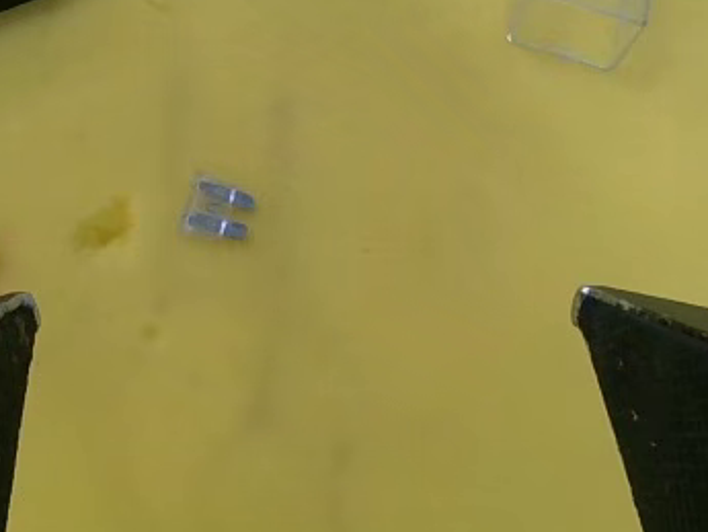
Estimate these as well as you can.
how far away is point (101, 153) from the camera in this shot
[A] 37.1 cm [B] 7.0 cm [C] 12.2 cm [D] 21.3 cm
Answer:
D
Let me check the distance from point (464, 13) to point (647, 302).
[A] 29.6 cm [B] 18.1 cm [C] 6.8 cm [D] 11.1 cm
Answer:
B
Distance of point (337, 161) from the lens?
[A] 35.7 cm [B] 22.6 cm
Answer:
B
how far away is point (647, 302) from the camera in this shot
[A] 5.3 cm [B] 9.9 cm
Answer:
B
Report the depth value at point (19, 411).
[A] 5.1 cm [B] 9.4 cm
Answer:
B
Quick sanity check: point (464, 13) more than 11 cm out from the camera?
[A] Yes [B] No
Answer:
A
